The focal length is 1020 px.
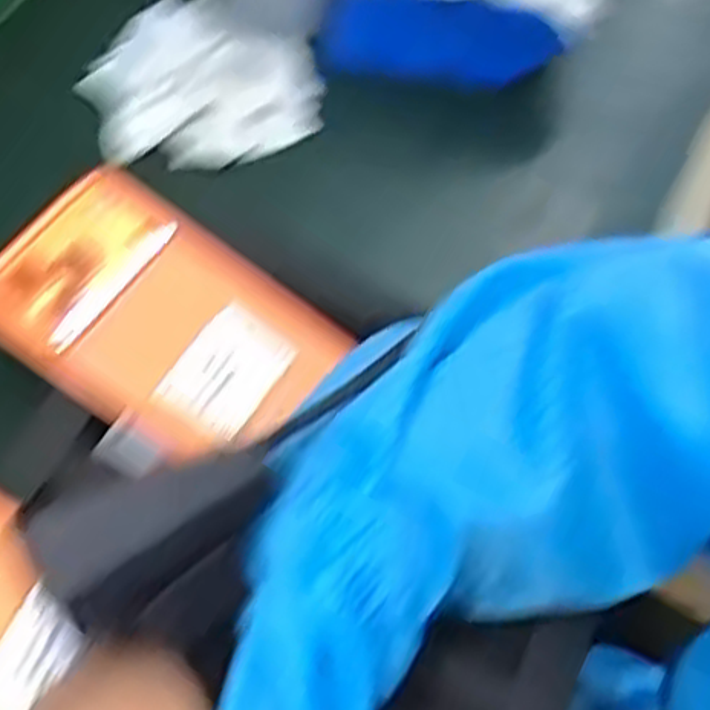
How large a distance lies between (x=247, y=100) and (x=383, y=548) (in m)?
0.274

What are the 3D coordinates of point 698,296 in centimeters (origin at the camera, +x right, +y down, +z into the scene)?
(10.1, -1.8, 30.2)

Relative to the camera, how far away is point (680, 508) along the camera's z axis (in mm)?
318

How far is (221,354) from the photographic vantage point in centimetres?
40.5

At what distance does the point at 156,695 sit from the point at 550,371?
0.144 meters

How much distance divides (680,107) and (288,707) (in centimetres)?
41.9

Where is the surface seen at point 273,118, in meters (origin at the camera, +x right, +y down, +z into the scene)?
(-0.041, -0.118, 0.497)

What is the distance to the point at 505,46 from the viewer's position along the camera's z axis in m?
0.498

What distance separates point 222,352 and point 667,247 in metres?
0.176

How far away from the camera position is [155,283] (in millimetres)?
416

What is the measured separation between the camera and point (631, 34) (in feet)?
1.784

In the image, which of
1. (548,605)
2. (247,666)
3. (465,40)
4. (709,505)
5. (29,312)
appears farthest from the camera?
(465,40)

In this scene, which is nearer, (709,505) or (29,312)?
(709,505)

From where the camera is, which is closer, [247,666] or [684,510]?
[247,666]

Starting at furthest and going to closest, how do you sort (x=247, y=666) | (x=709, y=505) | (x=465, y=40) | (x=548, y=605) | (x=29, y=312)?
(x=465, y=40), (x=29, y=312), (x=548, y=605), (x=709, y=505), (x=247, y=666)

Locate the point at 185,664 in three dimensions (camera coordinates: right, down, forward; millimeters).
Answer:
(-45, 81, 284)

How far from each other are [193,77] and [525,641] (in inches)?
12.19

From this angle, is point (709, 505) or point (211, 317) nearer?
point (709, 505)

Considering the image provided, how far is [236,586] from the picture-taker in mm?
292

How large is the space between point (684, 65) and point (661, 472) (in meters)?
0.322

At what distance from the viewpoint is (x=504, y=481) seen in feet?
1.026

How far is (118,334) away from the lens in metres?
0.404

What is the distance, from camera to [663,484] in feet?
1.034
